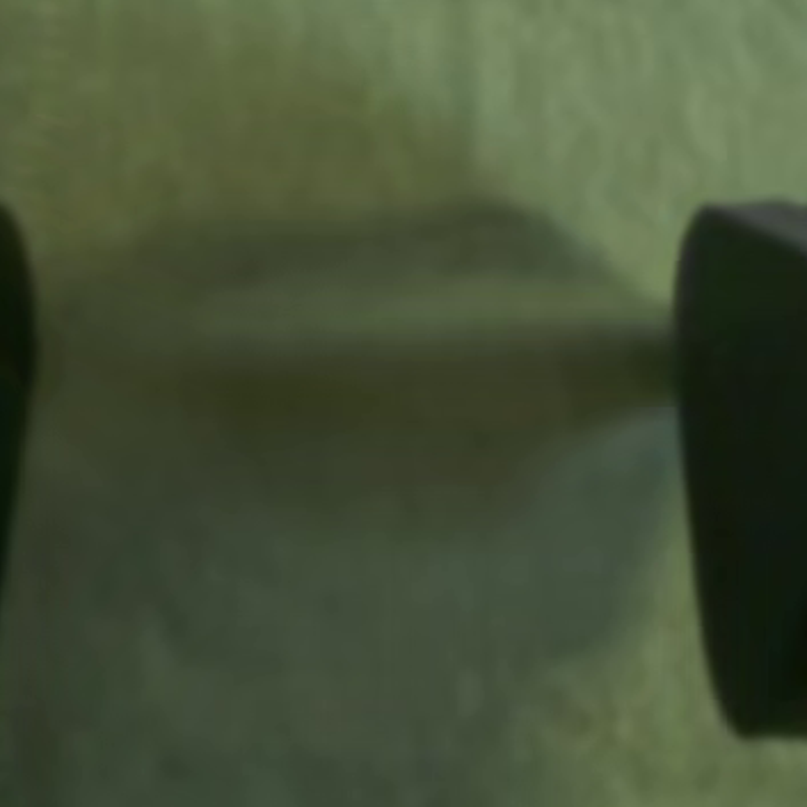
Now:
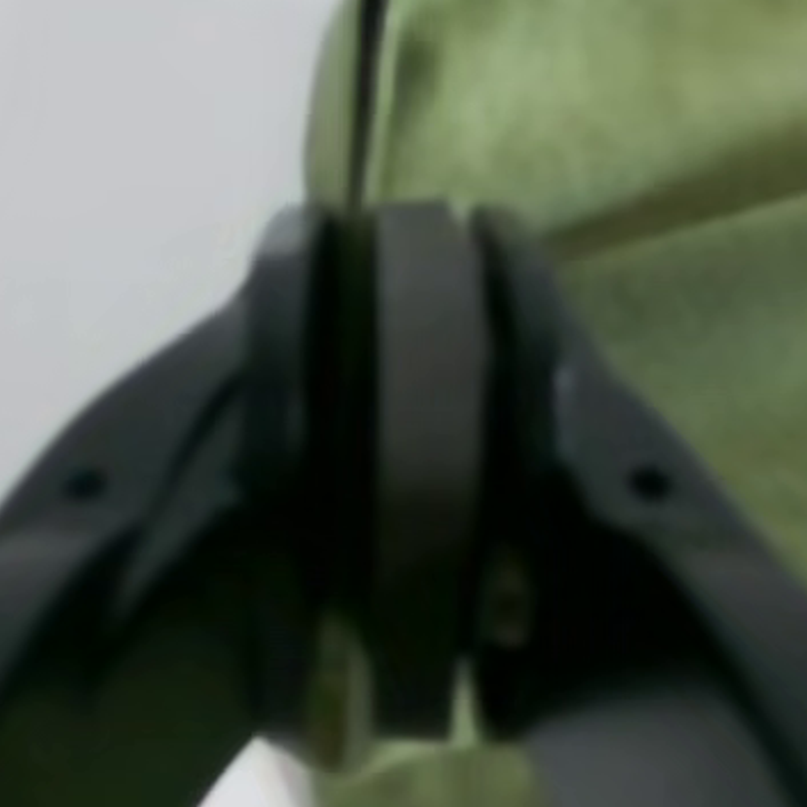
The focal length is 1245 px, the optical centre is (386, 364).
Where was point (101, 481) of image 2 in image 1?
on the gripper
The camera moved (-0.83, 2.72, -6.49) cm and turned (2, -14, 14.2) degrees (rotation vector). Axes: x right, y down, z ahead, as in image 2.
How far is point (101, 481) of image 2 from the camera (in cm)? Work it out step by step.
Match in image 1: it moves with the camera, so can't triangulate
Depth ≈ 8.6 cm
